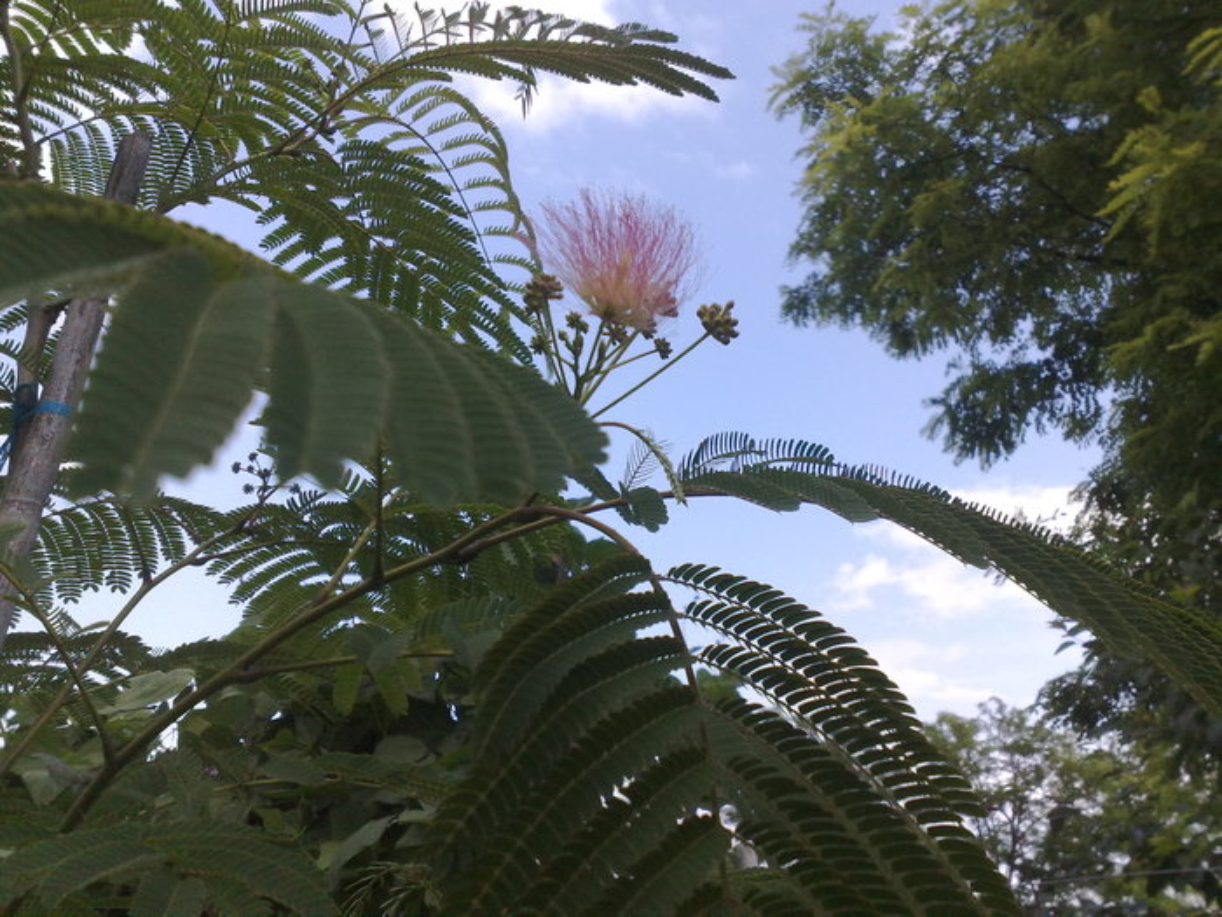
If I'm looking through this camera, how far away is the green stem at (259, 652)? ~738 mm.
